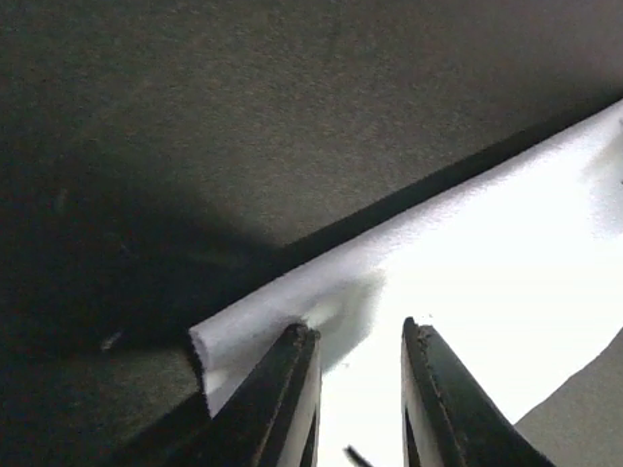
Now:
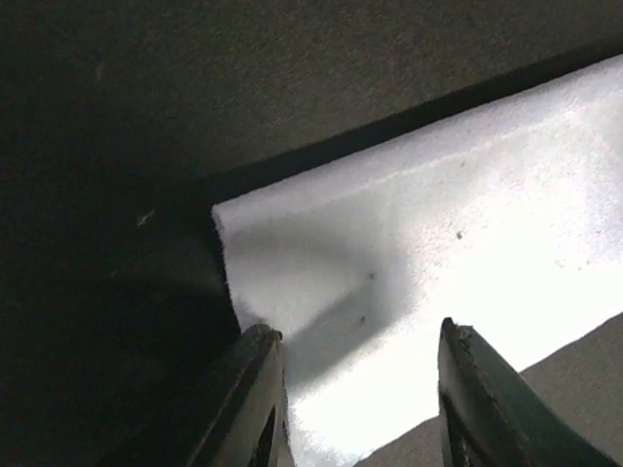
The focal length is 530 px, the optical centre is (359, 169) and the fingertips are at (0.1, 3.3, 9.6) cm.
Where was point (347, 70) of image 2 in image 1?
[315, 170]
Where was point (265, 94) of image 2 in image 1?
[234, 202]
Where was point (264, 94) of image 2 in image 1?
[233, 203]
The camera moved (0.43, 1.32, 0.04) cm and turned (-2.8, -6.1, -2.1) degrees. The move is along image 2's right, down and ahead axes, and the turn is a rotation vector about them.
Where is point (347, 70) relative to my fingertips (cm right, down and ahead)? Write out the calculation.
Same point in image 1: (315, 170)
Lens distortion: small
Without the rotation = (315, 170) rotated by (2.8, 6.1, 2.1) degrees = (372, 144)
Parallax in y = 144 - 70 = 74 px
Pixels from centre = 144 - 169 = -25 px
Depth = (focal length * move down - pixels from centre * move ahead) / parallax = (530 * 1.32 - (-25) * 0.04) / 74 = (699.6 - (-1)) / 74 = 700.6 / 74 = 9.5 cm
Right of the camera = (x - centre x) * depth / focal length = (347 - 359) * 9.5 / 530 = -0.2 cm
Down from the camera = (y - centre y) * depth / focal length = (70 - 169) * 9.5 / 530 = -1.8 cm
Offset = (right, down, depth) - fingertips = (-0.2, -1.8, 9.5) - (0.1, 3.3, 9.6) = (-0.3, -5.1, -0.1) cm
Would closing now pinch that exact spot? no
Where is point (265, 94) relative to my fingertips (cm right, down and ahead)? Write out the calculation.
Same point in image 1: (234, 202)
Lens distortion: small
Without the rotation = (234, 202) rotated by (2.8, 6.1, 2.1) degrees = (292, 172)
Parallax in y = 172 - 94 = 78 px
Pixels from centre = 172 - 169 = 3 px
Depth = (focal length * move down - pixels from centre * move ahead) / parallax = (530 * 1.32 - 3 * 0.04) / 78 = (699.6 - 0.12) / 78 = 699.48 / 78 = 9.0 cm
Right of the camera = (x - centre x) * depth / focal length = (265 - 359) * 9.0 / 530 = -1.6 cm
Down from the camera = (y - centre y) * depth / focal length = (94 - 169) * 9.0 / 530 = -1.3 cm
Offset = (right, down, depth) - fingertips = (-1.6, -1.3, 9.0) - (0.1, 3.3, 9.6) = (-1.7, -4.6, -0.6) cm
Would closing now pinch that exact spot? no
